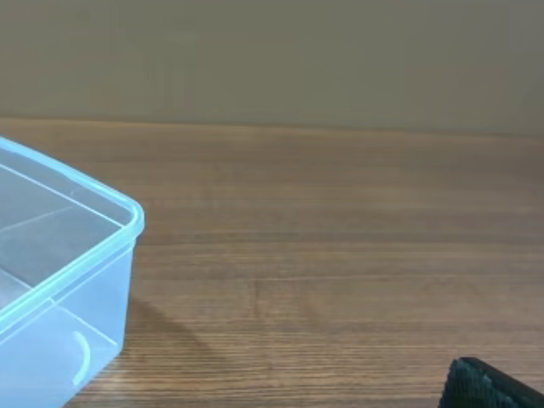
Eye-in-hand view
1. Kindly provide the distance between pixel (71, 46) and pixel (36, 333). [cm]
41.1
2. Kindly provide the distance between pixel (68, 228) and pixel (516, 122). [cm]
59.9
3. Kindly provide the distance between pixel (71, 164) and pixel (320, 323). [cm]
28.4
